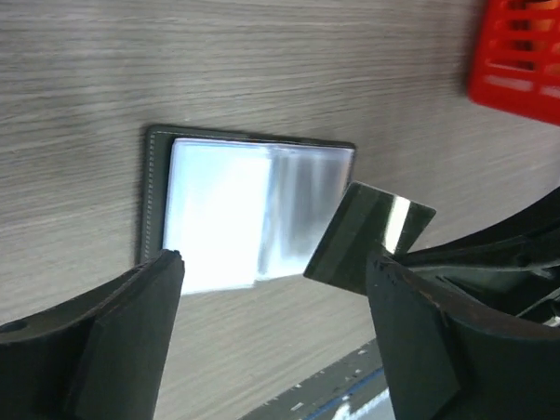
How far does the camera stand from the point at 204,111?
20.2cm

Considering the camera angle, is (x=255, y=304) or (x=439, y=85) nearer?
(x=255, y=304)

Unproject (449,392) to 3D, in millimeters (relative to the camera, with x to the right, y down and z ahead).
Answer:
(36, 39, 76)

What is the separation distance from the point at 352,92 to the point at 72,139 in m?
0.181

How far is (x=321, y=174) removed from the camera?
0.257 metres

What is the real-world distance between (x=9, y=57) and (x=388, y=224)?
216 mm

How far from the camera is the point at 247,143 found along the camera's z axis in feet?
0.711

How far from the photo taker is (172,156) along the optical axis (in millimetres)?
192

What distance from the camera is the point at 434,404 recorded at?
3.26 inches

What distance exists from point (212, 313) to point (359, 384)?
257 millimetres

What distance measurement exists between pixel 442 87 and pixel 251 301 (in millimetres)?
244

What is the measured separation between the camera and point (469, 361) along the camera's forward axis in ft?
0.224

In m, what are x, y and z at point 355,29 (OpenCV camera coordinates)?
(0.050, -0.120, 0.242)

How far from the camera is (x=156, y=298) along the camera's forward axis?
0.115 meters

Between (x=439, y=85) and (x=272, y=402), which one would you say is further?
(x=272, y=402)

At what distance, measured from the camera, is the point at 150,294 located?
0.109m

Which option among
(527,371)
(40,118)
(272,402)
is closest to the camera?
(527,371)

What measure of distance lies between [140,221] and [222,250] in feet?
0.177

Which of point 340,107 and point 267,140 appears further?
point 340,107

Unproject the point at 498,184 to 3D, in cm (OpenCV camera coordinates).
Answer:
(27.5, -3.2, 45.7)

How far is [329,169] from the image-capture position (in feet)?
0.858

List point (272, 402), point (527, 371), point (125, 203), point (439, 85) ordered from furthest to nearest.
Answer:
1. point (272, 402)
2. point (439, 85)
3. point (125, 203)
4. point (527, 371)

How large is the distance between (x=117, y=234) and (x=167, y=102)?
0.249ft
